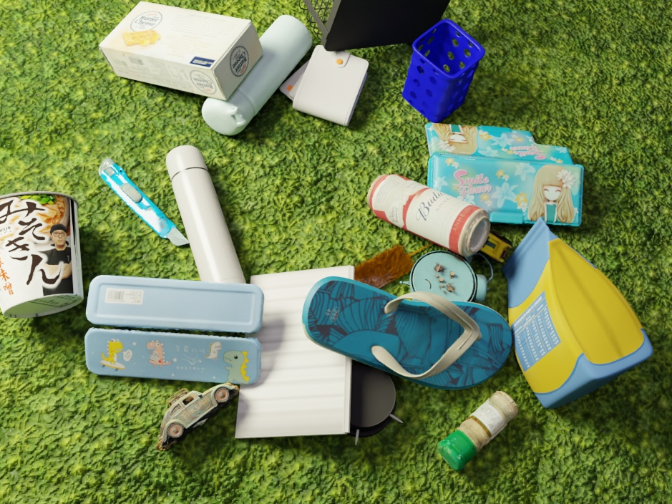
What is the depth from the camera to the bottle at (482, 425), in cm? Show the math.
Edge pixels: (445, 460), (511, 397)
Actual size across the view ≈ 11.4 cm
Size in pixels = √((511 - 445)² + (460 - 397)²) = 91 px
Focal length ≈ 660 px
Distance from the camera = focal length · actual size / size in pixels = 660 · 11.4 / 91 = 82.7 cm
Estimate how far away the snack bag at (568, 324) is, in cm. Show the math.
Edge pixels: (534, 223), (623, 372)
Actual size across the view ≈ 22.0 cm
Size in pixels = √((623 - 534)² + (372 - 223)²) = 174 px
Distance from the camera = focal length · actual size / size in pixels = 660 · 22.0 / 174 = 83.4 cm
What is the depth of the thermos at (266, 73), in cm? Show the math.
Edge pixels: (302, 23), (212, 128)
Actual size across the view ≈ 20.4 cm
Size in pixels = √((302 - 212)² + (128 - 23)²) = 138 px
Distance from the camera = focal length · actual size / size in pixels = 660 · 20.4 / 138 = 97.6 cm
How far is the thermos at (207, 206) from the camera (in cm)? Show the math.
Edge pixels: (178, 146), (224, 283)
Actual size across the view ≈ 19.1 cm
Size in pixels = √((224 - 178)² + (283 - 146)²) = 145 px
Distance from the camera = focal length · actual size / size in pixels = 660 · 19.1 / 145 = 86.9 cm
